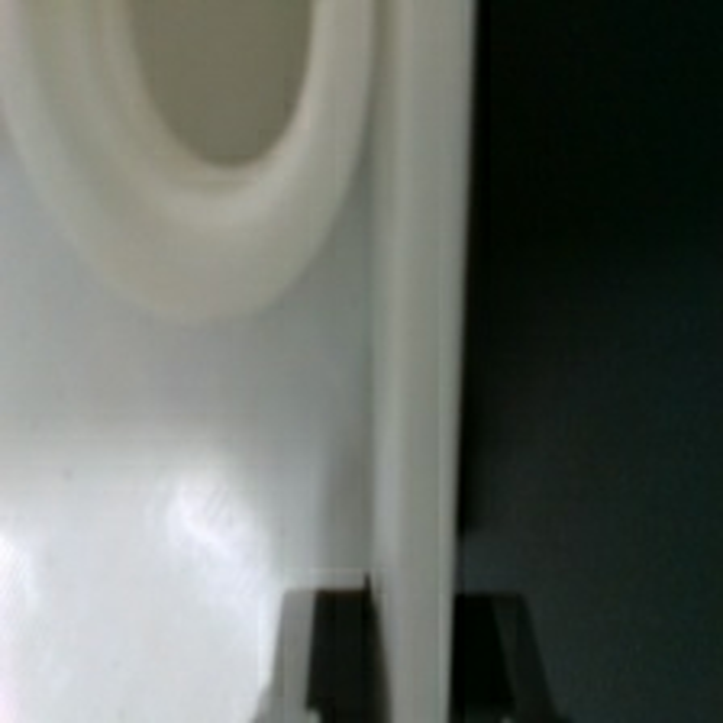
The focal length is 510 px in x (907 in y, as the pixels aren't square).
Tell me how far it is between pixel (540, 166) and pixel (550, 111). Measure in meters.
They're about 0.006 m apart.

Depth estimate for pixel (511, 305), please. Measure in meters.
About 0.111 m from the camera.

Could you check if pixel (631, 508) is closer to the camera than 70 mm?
no

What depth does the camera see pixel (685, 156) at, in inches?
Looks like 4.2 in.

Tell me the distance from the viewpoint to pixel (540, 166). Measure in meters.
Pixel (540, 166) sits about 0.105 m away.

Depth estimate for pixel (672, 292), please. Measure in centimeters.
That's 11.2 cm.

